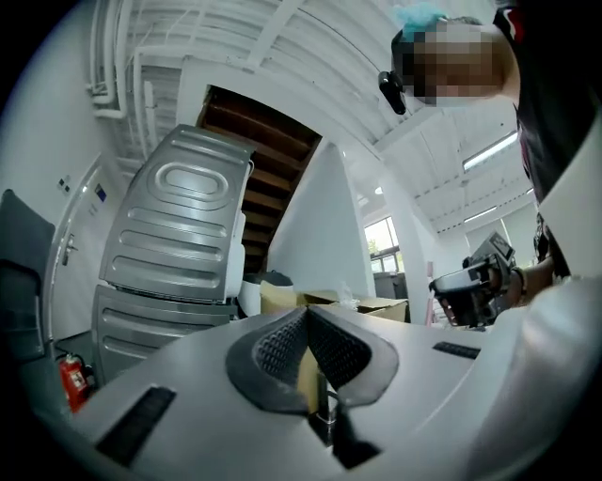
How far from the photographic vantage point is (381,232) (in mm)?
4504

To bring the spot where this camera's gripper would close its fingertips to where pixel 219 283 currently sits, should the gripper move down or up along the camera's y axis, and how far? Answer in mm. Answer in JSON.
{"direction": "down", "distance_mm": 111}

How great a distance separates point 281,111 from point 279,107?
0.129 ft

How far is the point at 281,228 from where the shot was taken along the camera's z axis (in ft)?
7.034

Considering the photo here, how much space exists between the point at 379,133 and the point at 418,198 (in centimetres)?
199.2

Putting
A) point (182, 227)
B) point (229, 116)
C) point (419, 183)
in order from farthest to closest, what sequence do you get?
point (419, 183), point (229, 116), point (182, 227)

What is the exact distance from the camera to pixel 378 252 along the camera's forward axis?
4692mm

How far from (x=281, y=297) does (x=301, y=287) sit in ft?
2.259

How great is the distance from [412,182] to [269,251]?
290.9cm

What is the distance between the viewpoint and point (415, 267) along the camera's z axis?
1277mm

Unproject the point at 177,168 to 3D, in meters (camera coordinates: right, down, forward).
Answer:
(-0.540, -0.298, 0.455)

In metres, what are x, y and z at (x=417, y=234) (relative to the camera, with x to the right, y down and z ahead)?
(1.256, -0.037, 1.318)

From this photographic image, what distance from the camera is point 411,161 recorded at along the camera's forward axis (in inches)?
67.58

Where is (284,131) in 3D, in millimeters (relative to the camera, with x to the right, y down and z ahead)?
(-195, -1130, 1285)

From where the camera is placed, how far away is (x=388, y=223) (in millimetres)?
4327

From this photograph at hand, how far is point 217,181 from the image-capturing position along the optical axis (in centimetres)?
55.8

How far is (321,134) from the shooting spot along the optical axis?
4.175ft

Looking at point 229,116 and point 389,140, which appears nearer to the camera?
point 229,116

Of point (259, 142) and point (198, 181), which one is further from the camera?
point (259, 142)

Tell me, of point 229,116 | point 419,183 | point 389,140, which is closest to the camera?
point 229,116

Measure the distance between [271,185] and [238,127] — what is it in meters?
0.722

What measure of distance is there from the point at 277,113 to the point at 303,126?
31.7cm

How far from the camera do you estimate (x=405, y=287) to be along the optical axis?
1444 mm

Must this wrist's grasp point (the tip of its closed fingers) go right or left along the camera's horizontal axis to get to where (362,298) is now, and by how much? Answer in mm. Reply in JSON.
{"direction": "right", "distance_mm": 335}

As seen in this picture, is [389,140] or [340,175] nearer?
[340,175]

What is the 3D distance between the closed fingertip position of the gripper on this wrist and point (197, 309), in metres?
0.491

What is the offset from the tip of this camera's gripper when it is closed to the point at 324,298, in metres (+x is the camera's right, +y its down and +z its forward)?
(0.110, 0.287, 0.646)
